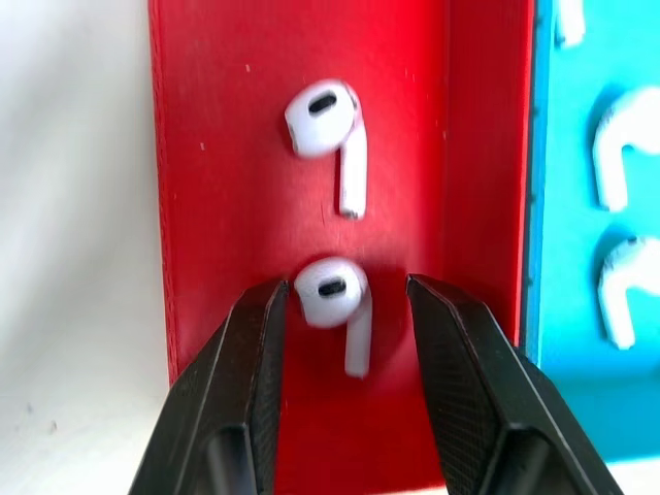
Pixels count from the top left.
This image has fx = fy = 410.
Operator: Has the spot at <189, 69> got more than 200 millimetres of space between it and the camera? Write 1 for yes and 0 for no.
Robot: 0
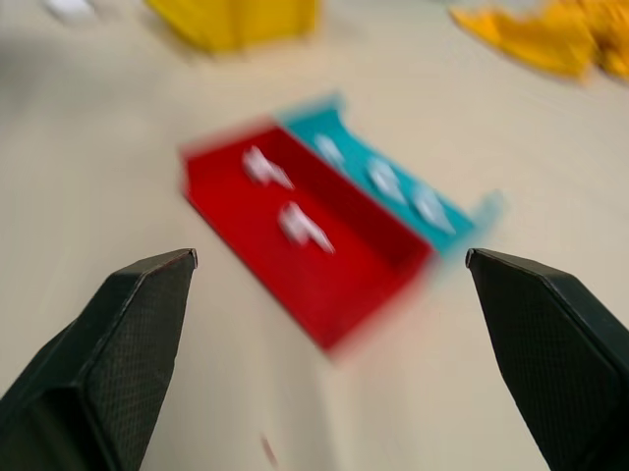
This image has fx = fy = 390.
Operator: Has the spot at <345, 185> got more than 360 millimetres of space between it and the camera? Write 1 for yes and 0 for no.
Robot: 0
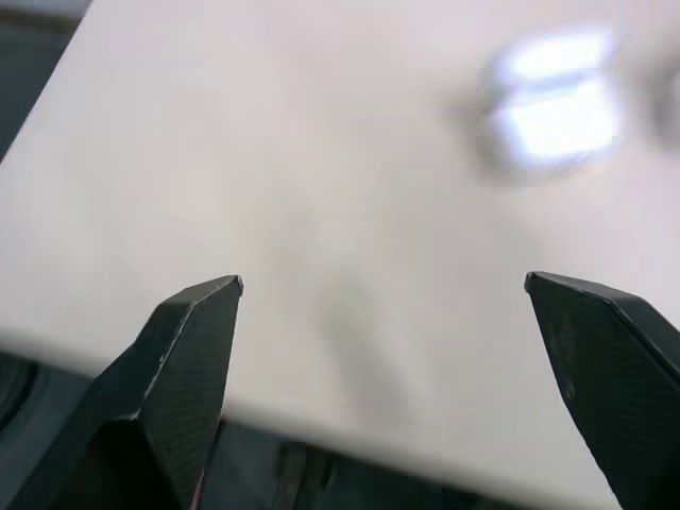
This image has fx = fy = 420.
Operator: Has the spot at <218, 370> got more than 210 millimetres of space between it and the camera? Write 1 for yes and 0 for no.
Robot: 0
